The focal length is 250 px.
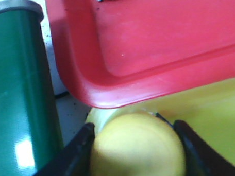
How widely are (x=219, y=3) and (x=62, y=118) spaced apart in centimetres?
14.1

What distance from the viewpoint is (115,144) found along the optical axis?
9.1 centimetres

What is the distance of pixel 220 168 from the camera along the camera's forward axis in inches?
2.97

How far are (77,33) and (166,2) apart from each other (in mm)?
69

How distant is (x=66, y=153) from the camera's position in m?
0.089

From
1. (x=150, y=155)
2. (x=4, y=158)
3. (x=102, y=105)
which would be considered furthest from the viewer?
(x=102, y=105)

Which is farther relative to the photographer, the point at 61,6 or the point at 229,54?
the point at 61,6

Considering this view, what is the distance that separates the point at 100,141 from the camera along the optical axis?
0.094m

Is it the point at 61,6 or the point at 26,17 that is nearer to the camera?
the point at 26,17

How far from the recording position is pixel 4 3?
5.40 inches

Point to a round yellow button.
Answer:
[137, 161]

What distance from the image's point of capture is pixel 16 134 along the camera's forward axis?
126 mm

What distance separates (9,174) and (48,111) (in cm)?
3.3

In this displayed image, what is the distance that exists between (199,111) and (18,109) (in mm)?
110

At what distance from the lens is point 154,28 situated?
0.183m

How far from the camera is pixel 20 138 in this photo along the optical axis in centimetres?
12.6

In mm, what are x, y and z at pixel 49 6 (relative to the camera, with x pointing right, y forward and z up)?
(-47, 175, 56)

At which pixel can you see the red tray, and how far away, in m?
(186, 22), 0.177 m

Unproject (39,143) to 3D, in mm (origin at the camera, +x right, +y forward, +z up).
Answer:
(-37, 125, -26)
